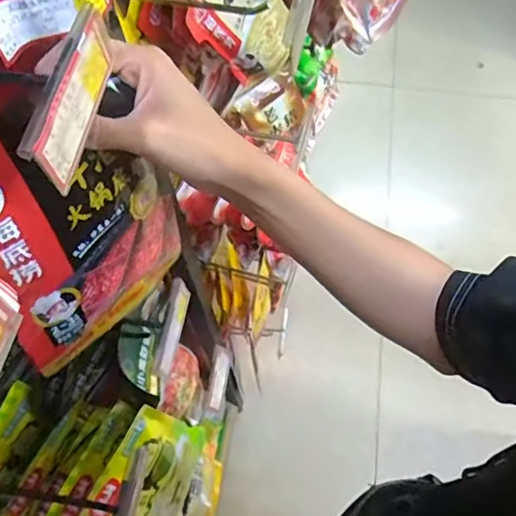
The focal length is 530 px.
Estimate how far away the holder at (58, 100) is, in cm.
28.3
